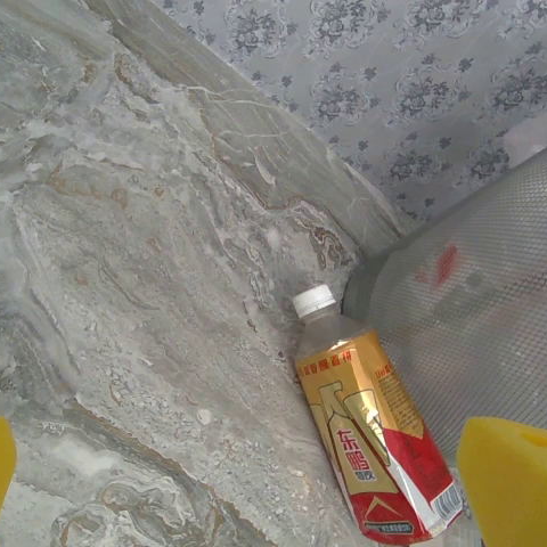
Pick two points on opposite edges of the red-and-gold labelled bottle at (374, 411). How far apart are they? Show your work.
True span ≈ 7.0 cm
Edge pixels: (321, 439), (408, 394)
Span in the image = √((408 − 321)² + (439 − 394)²) = 98 px
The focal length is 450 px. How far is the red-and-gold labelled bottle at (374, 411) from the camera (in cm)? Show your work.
Depth = focal length × true span / span in the image = 450 × 7.0 / 98 = 32.1 cm
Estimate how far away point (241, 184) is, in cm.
40.4
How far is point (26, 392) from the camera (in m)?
0.247
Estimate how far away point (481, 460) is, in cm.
8.5
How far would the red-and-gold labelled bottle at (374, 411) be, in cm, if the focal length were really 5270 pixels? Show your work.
Depth = focal length × true span / span in the image = 5270 × 7.0 / 98 = 376.4 cm
